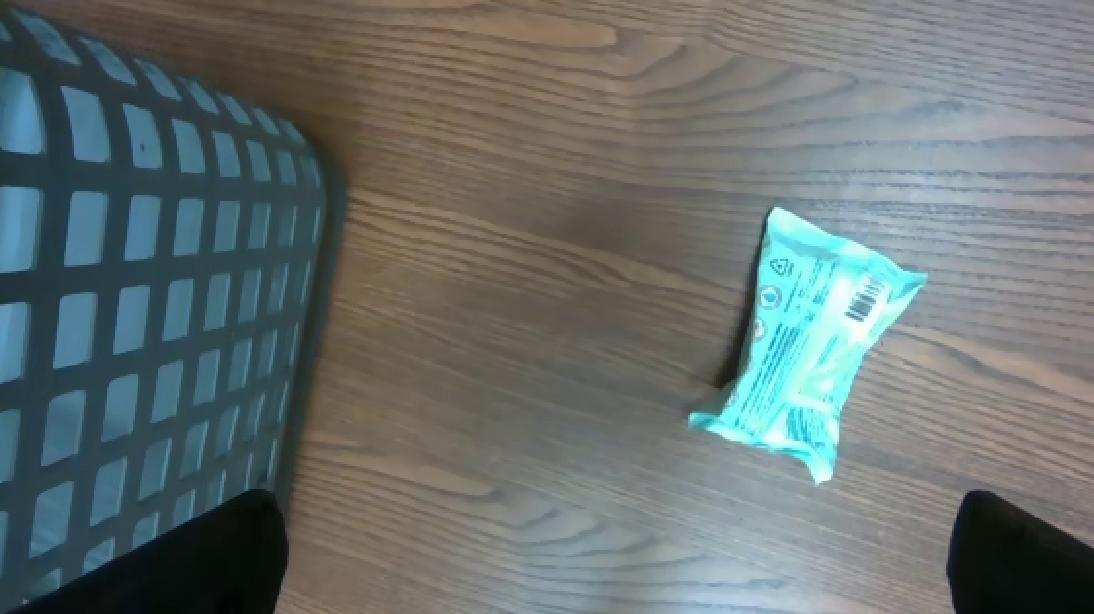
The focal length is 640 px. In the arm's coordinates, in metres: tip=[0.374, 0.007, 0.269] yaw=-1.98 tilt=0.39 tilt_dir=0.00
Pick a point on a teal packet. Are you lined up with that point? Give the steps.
Teal packet: pixel (833, 293)
Where the gripper would land: (681, 317)
Gap right in the picture ≈ 0.079 m
Gap up in the picture ≈ 0.019 m
Picture right, in the arm's axes = (cos(yaw), sin(yaw)) = (cos(-1.98), sin(-1.98)) = (-0.398, -0.917)
Picture up, in the arm's axes = (-sin(yaw), cos(yaw)) = (0.917, -0.398)
Move = gap right × picture right + gap up × picture up = 0.079 × (-0.398, -0.917) + 0.019 × (0.917, -0.398) = (-0.014, -0.080) m
New position = tip + move = (0.374, 0.007) + (-0.014, -0.080) = (0.360, -0.073) m
Distance to move = √((-0.014)² + (-0.080)²) = 0.081 m
Lined up (within 0.02 m)? 0.081 ≥ 0.02, so no
